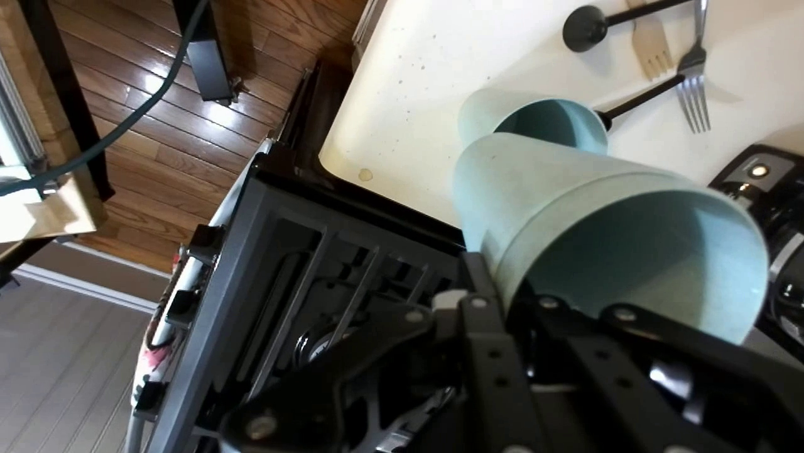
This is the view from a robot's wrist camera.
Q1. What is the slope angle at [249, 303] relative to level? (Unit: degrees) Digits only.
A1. 36

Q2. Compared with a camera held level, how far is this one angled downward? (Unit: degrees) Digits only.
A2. 62

